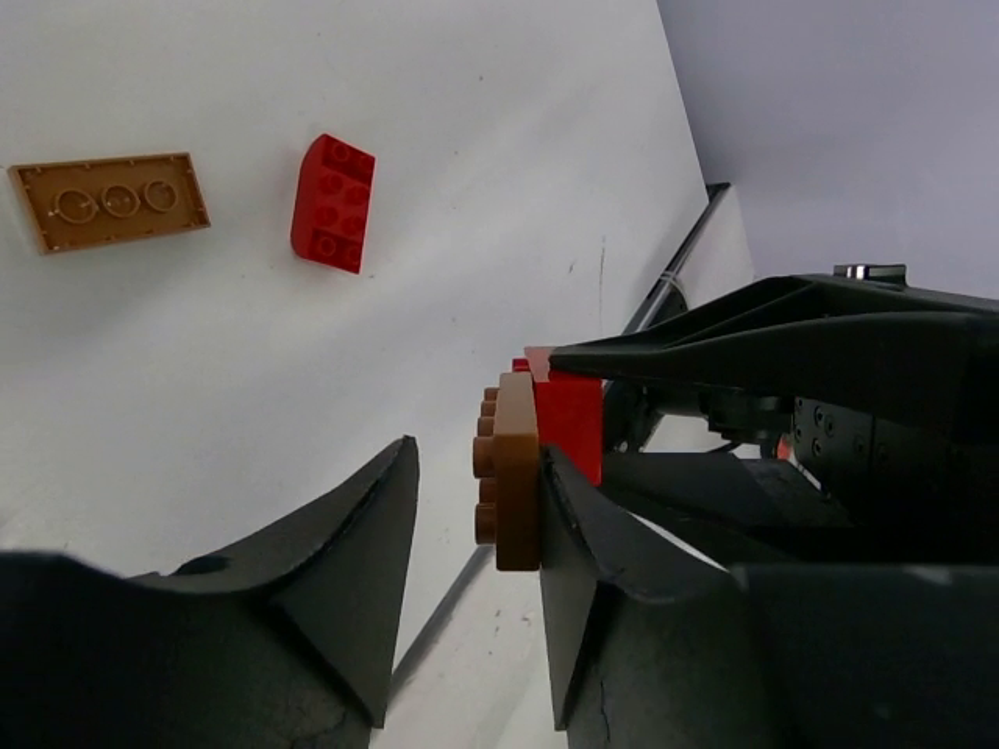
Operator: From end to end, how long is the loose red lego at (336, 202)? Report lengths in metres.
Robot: 0.062 m.
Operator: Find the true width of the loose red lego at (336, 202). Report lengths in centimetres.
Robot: roughly 3.5 cm
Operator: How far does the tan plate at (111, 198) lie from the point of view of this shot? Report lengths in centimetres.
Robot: 24.2 cm from the camera.
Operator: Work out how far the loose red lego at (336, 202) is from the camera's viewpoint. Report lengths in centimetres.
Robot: About 30.5 cm from the camera.
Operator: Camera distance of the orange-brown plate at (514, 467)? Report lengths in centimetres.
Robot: It's 12.6 cm away.
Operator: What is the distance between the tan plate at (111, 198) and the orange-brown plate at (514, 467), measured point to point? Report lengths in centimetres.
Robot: Straight line: 21.6 cm.
